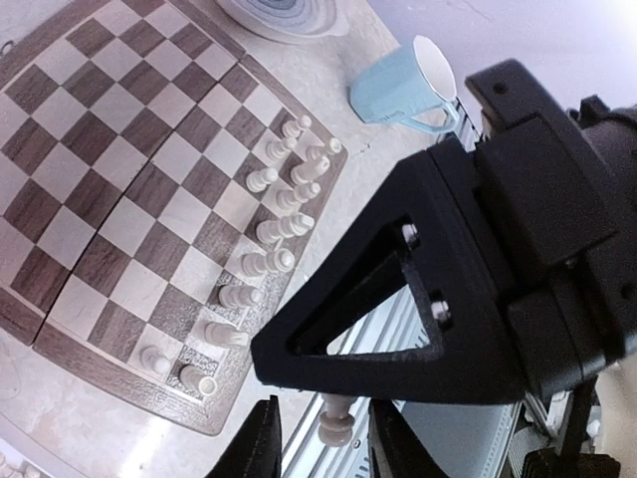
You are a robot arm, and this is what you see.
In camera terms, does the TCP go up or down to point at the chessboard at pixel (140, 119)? Up
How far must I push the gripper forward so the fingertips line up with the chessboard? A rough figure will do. Approximately 17 centimeters
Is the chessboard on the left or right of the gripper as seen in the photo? Left
